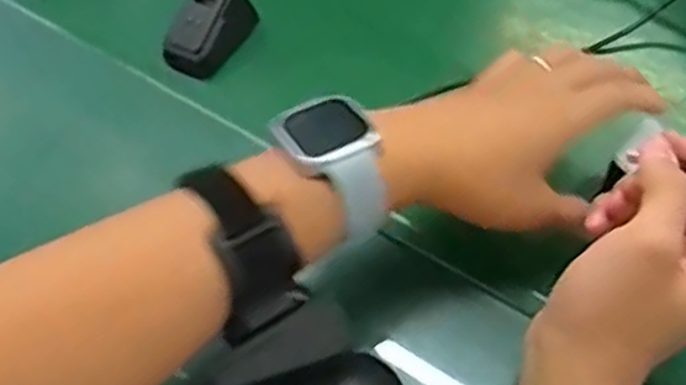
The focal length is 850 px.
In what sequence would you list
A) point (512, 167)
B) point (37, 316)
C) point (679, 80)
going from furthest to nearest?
point (679, 80) > point (512, 167) > point (37, 316)

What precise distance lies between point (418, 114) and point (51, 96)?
10.23 inches

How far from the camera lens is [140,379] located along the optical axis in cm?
36.4

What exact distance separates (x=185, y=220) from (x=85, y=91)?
0.735ft

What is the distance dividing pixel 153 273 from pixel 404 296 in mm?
174

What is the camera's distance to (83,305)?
1.150 feet

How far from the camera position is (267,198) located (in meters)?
0.384

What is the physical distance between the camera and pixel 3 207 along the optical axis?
0.521 metres

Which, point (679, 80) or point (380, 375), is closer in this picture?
point (380, 375)

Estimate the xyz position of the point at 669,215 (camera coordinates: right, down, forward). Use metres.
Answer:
(0.140, 0.010, 0.358)

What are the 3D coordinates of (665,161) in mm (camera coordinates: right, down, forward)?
(145, -14, 376)

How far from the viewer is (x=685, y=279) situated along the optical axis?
358mm

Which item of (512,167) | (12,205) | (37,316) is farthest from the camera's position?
(12,205)

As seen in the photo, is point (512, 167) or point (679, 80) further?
point (679, 80)

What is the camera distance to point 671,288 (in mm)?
355

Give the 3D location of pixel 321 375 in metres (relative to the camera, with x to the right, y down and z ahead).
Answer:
(-0.010, 0.089, 0.420)

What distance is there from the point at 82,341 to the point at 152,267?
4.0 centimetres

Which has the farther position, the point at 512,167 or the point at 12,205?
the point at 12,205

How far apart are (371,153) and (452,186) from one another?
0.057 meters

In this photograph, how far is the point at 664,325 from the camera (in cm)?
36.4

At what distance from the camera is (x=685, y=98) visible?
57.8 cm

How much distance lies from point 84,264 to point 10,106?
0.810 feet

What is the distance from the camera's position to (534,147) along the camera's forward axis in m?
0.427
